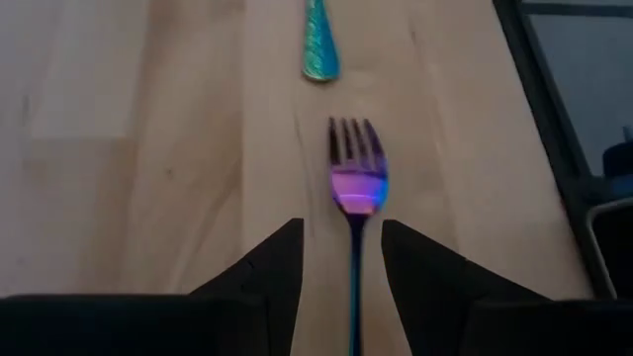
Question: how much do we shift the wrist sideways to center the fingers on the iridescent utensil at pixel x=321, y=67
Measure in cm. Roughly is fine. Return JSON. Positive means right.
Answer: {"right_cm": -1}

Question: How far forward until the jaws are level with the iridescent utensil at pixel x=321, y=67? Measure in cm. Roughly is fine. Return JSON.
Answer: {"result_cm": 8}

